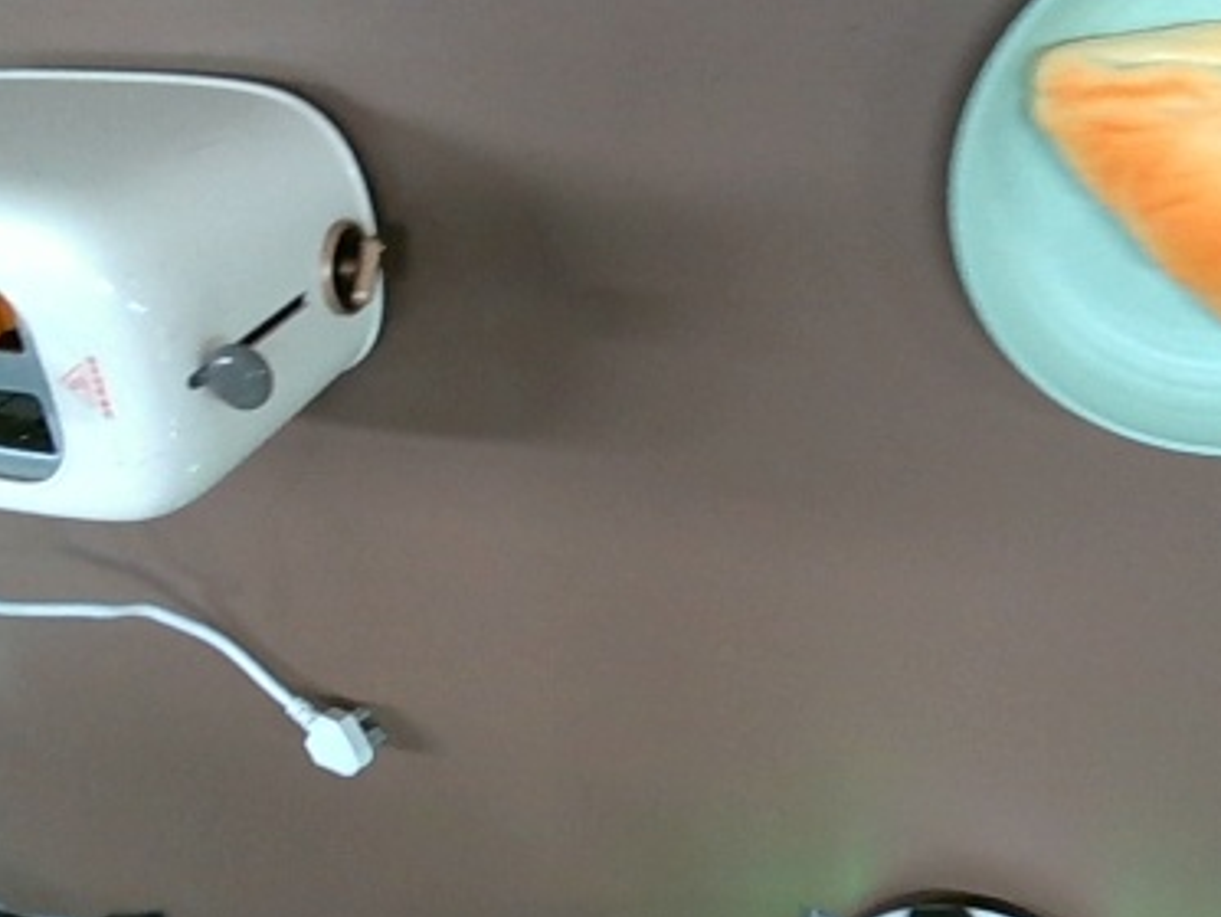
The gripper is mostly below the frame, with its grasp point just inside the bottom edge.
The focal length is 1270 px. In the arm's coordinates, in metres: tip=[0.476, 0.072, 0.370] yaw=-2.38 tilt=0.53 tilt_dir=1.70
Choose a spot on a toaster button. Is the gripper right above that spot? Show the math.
Toaster button: at (237, 374)
Where the gripper would land: (938, 100)
Error right in the picture ≈ -0.209 m
Error up in the picture ≈ -0.069 m
Picture right, in the arm's axes = (cos(yaw), sin(yaw)) = (cos(-2.38), sin(-2.38)) = (-0.724, -0.690)
Picture up, in the arm's axes = (-sin(yaw), cos(yaw)) = (0.690, -0.724)
Move = error right * picture right + error up * picture up = -0.209 * (-0.724, -0.690) + (-0.069) * (0.690, -0.724) = (0.104, 0.194) m
Goal = tip + move = (0.476, 0.072) + (0.104, 0.194) = (0.580, 0.266) m
Distance to move = sqrt(0.104^2 + 0.194^2) = 0.220 m
Lined up (within 0.02 m)? 0.220 >= 0.02, so no
